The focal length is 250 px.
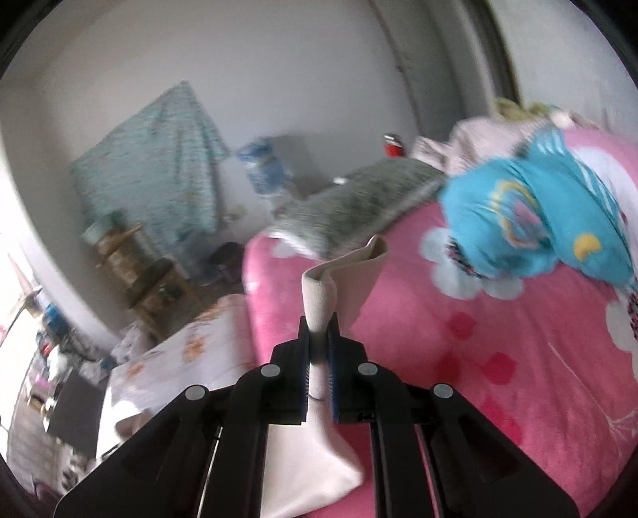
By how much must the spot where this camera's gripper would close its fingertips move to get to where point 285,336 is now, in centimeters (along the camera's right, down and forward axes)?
(-5.4, 8.6, 28.1)

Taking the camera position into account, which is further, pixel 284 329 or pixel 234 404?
pixel 284 329

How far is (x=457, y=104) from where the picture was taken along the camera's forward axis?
6.591 feet

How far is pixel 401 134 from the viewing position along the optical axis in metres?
2.069

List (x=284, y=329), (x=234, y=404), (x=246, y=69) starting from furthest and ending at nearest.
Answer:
(x=246, y=69) > (x=284, y=329) > (x=234, y=404)

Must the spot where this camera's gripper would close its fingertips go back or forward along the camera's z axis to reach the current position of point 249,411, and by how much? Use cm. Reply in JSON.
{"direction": "back", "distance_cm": 6.9}

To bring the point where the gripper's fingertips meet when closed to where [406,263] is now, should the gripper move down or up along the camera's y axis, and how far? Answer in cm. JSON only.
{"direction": "up", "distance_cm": 3.9}

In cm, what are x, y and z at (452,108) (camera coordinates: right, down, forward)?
(152.4, -174.1, 201.0)

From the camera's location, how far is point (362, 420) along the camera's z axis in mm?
66

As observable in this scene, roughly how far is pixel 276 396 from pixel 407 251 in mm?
457

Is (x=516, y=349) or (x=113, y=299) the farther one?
(x=113, y=299)

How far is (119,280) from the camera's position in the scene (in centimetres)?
161.2

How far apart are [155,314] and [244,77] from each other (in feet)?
6.563

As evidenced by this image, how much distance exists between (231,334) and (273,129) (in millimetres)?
1735

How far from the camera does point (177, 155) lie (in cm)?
154.2

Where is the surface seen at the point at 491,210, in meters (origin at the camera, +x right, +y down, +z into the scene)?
(0.267, -0.082, 0.297)

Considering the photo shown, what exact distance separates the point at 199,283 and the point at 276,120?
1464 millimetres

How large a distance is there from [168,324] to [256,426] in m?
1.920

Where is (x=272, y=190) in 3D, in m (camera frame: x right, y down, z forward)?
(-0.323, -0.548, 1.733)

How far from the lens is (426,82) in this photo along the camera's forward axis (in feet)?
5.832

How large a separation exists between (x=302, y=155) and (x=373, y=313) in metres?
1.812

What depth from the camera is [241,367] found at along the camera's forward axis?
1.408 ft

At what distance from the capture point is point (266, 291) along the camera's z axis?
52.1cm

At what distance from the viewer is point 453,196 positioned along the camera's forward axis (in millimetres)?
404

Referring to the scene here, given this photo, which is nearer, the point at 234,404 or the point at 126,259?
the point at 234,404

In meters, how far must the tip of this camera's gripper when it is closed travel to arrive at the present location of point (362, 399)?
0.061

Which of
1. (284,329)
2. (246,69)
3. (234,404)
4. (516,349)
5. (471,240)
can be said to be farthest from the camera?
(246,69)
